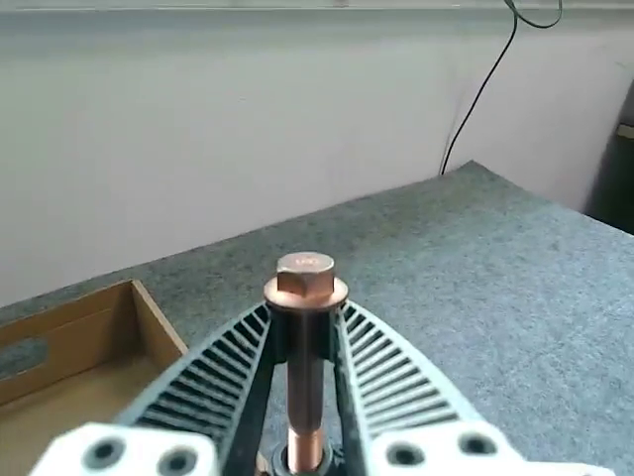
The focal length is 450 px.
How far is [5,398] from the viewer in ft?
0.96

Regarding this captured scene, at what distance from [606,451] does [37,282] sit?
0.46 metres

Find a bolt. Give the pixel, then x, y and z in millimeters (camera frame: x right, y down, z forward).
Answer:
(304,290), at (-3, 13, 112)

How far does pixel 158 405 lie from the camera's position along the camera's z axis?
8.4 centimetres

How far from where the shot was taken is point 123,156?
0.38m

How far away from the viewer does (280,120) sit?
46.4cm

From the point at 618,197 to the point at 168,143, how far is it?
3.706ft

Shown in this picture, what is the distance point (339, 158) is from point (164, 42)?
24.0cm

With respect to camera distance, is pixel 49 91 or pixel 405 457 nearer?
pixel 405 457

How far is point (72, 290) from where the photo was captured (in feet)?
1.33

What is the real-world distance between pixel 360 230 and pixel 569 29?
496mm

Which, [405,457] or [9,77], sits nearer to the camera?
[405,457]

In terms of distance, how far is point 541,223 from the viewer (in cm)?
56.3

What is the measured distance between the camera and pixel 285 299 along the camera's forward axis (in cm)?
11.3

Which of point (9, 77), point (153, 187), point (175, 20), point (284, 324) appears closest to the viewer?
point (284, 324)

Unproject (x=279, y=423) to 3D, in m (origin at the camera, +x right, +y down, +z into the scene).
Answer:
(-0.025, 0.124, 0.298)

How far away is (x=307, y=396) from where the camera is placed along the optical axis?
11.8 centimetres

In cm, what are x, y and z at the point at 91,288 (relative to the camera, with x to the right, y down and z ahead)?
(-20.5, 4.7, 40.9)
